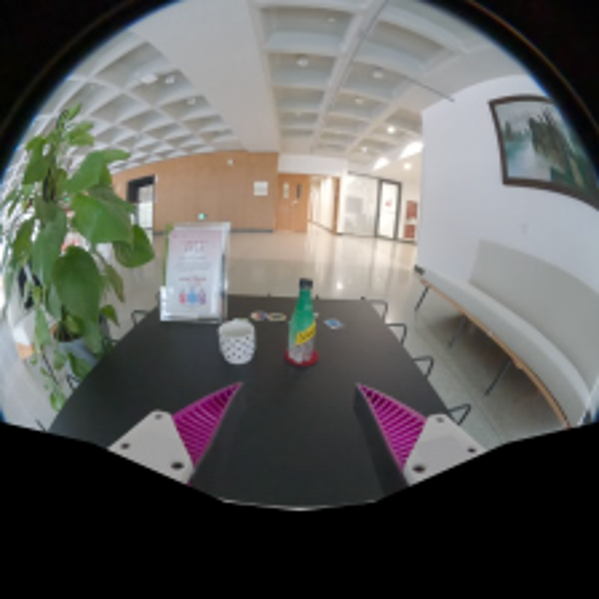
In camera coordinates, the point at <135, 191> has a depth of 5.94 meters.
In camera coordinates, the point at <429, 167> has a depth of 2.83 meters.
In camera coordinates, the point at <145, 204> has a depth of 6.15 meters.
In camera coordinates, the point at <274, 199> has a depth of 6.59 meters.
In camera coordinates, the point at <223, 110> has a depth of 3.20 meters.
